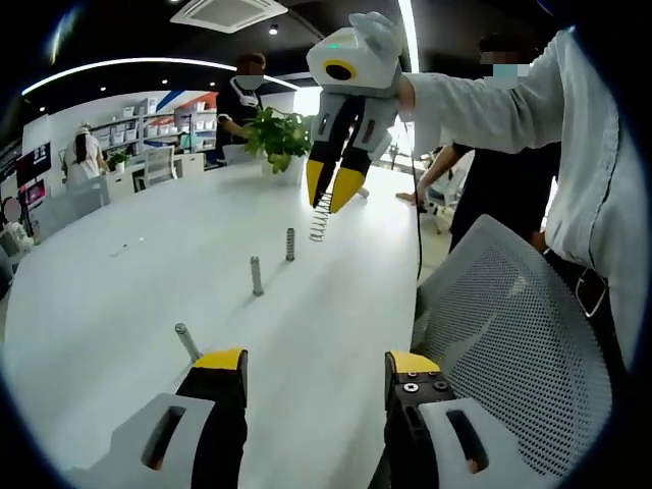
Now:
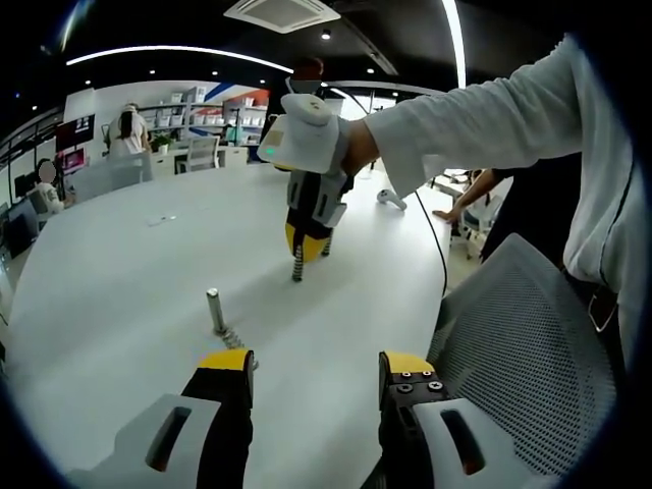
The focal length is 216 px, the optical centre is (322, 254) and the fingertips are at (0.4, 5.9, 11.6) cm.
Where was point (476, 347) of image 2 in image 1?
[457, 334]
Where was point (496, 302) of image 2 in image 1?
[474, 286]
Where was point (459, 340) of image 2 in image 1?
[439, 327]
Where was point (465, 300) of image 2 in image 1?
[441, 285]
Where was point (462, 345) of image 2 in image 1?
[442, 332]
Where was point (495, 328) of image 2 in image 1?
[475, 313]
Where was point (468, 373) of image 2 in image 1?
[450, 360]
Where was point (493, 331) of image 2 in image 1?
[473, 316]
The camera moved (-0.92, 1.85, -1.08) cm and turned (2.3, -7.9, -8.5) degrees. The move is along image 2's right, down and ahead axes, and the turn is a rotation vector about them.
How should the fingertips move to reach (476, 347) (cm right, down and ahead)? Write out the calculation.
In image 1: (457, 334)
Lens distortion: too large to triangulate
Estimated depth ≈ 19.0 cm
Right of the camera ≈ 18.3 cm
Down from the camera ≈ 11.1 cm
Offset = (right, down, depth) - fingertips = (18.3, 11.1, 19.0) - (0.4, 5.9, 11.6) = (17.9, 5.2, 7.4) cm
Would the fingertips close on that exact spot? no
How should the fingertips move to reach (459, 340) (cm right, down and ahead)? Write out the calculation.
In image 1: (439, 327)
Lens distortion: too large to triangulate
Estimated depth ≈ 22.5 cm
Right of the camera ≈ 18.2 cm
Down from the camera ≈ 11.4 cm
Offset = (right, down, depth) - fingertips = (18.2, 11.4, 22.5) - (0.4, 5.9, 11.6) = (17.8, 5.5, 10.9) cm
Would the fingertips close on that exact spot? no
